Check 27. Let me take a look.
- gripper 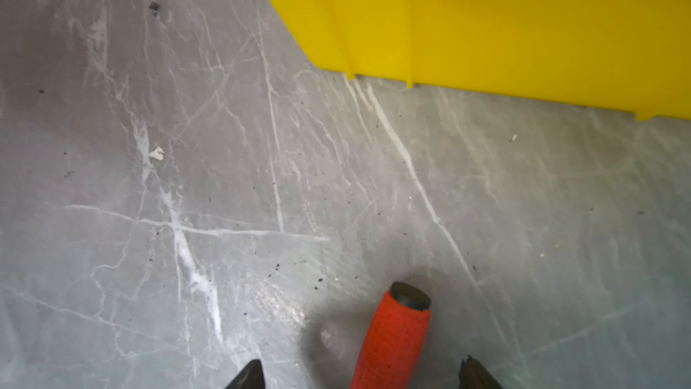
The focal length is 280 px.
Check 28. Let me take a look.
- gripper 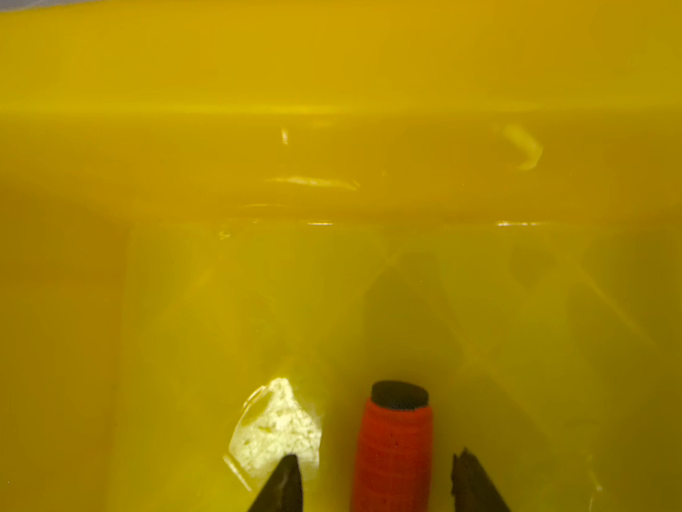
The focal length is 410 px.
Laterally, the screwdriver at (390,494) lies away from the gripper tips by 3 millimetres right.
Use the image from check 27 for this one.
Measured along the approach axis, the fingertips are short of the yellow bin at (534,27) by 17 millimetres.
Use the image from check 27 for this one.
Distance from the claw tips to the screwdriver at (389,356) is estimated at 12 millimetres.
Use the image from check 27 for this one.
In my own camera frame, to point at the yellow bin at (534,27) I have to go up.
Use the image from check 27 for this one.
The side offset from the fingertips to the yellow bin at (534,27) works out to 42 millimetres right.
